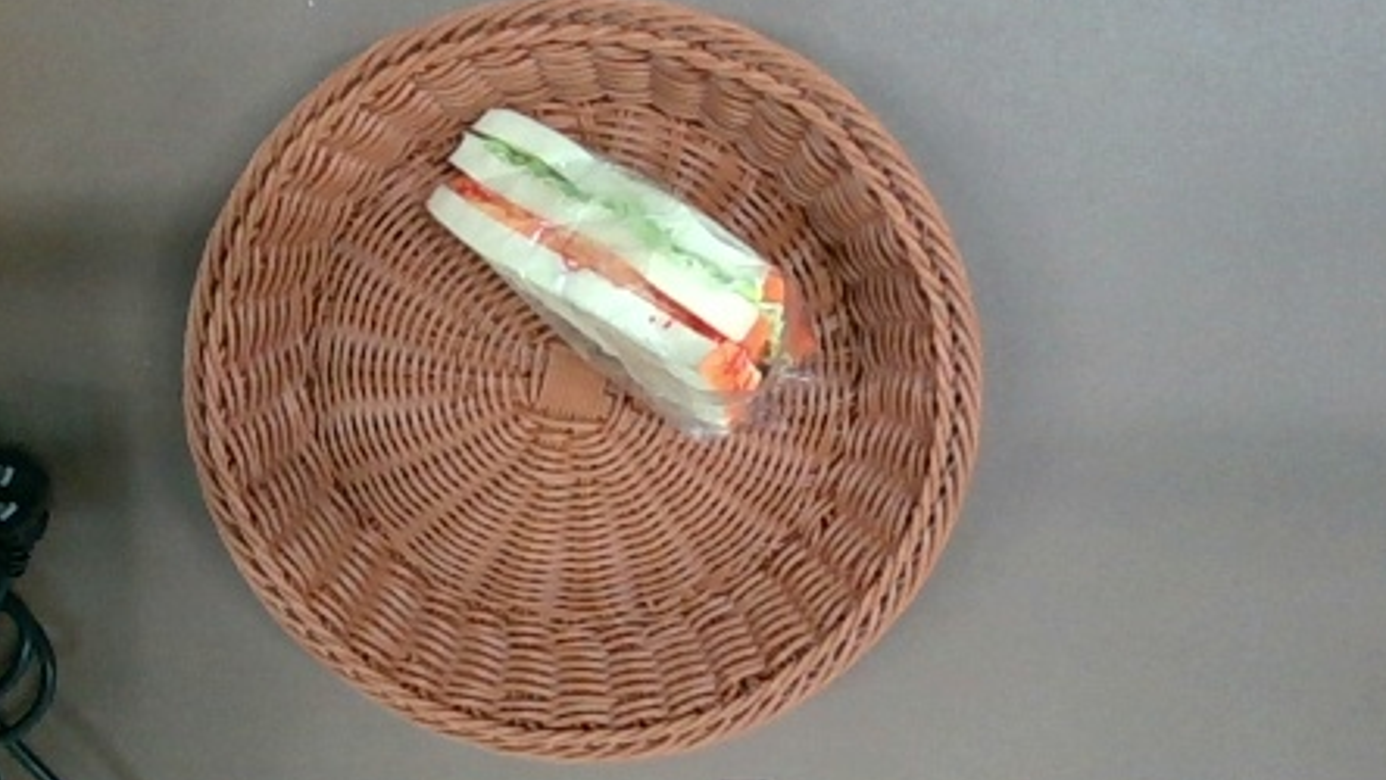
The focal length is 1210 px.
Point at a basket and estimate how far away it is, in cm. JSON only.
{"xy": [541, 572], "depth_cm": 51.4}
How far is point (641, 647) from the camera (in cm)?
50.8
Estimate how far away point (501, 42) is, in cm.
41.0
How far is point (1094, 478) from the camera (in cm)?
49.6
